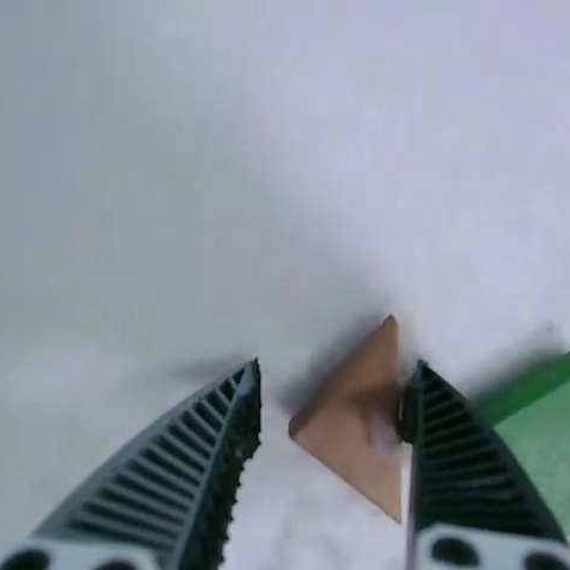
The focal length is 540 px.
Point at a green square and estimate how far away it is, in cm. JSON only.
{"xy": [563, 434], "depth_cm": 11.9}
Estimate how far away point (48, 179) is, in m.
0.12
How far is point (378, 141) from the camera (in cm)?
11.4
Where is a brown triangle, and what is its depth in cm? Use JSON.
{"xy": [352, 425], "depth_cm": 12.4}
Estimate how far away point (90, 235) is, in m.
0.12
